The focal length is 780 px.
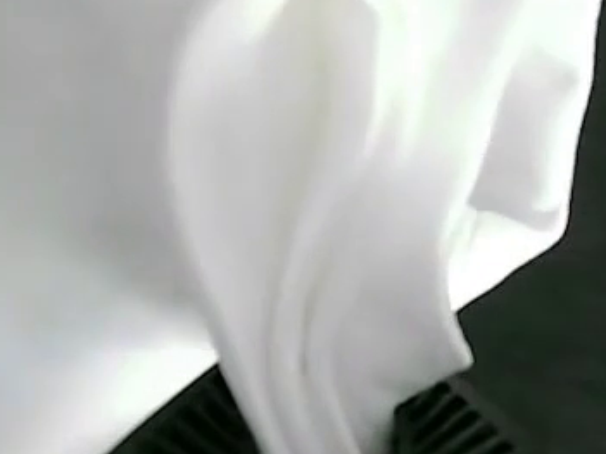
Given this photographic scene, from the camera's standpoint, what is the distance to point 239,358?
0.117 m

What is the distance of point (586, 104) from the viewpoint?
0.479 feet

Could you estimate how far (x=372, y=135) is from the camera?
12.3 centimetres

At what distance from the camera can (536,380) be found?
0.164 m

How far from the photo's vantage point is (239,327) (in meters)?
0.119

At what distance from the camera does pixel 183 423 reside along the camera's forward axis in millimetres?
105

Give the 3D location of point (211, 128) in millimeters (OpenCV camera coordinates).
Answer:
(-14, -15, 125)

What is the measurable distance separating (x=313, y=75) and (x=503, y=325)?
70 millimetres

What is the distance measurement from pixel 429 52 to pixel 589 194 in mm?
49

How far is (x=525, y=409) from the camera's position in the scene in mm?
166

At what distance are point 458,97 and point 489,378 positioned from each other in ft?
0.223

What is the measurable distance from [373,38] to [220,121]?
1.08 inches

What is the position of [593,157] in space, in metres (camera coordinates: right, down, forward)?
(0.056, -0.013, 0.149)

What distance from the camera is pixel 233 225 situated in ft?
0.403

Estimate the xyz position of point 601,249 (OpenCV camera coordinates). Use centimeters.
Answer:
(6.0, 0.4, 15.3)

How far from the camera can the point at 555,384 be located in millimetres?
163
